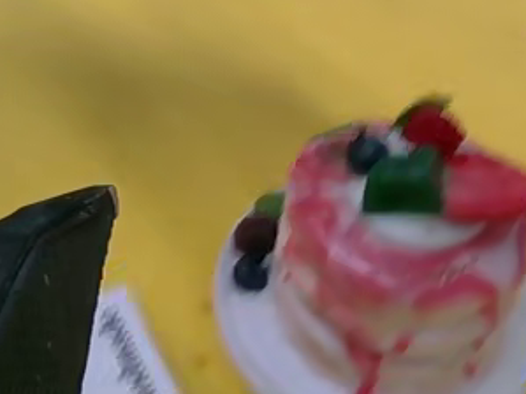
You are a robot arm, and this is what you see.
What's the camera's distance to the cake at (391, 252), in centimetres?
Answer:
20.2cm.
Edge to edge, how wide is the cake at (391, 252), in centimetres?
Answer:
8.9cm.
